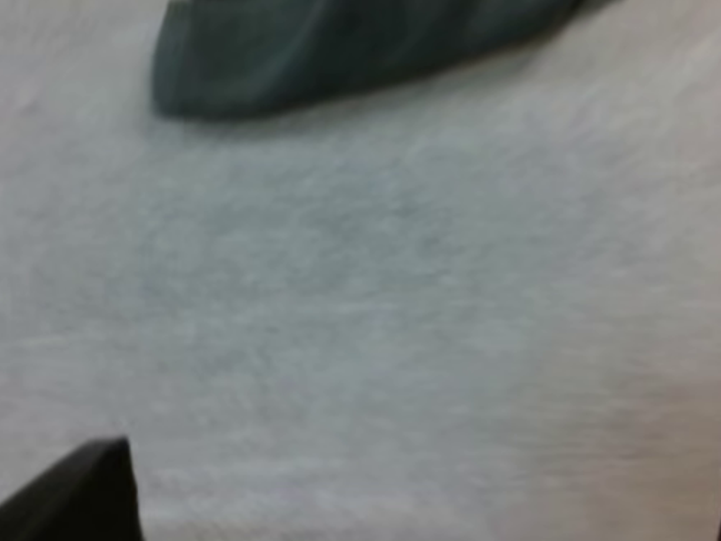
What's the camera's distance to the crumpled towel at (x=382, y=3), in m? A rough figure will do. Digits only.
0.38

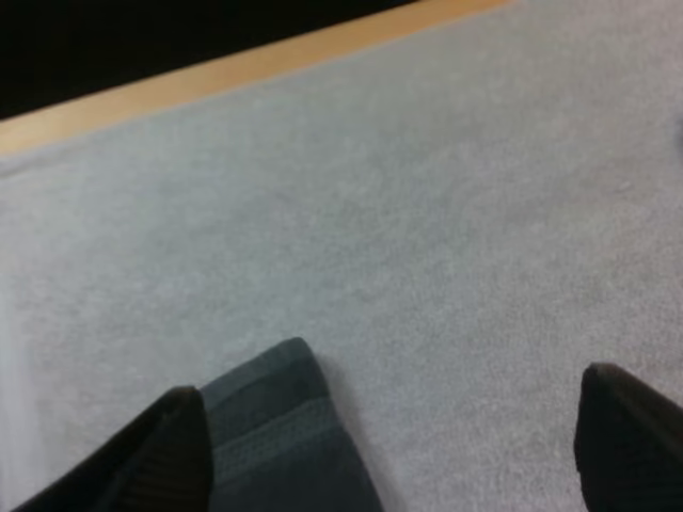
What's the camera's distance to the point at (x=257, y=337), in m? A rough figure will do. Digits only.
0.47

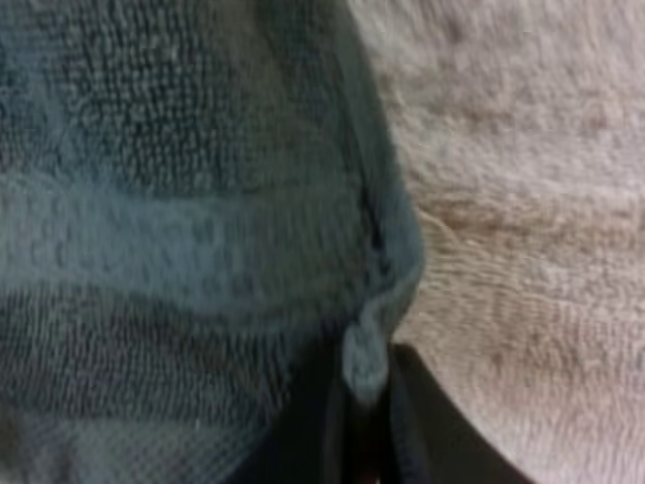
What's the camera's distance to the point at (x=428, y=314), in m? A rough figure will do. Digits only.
0.17

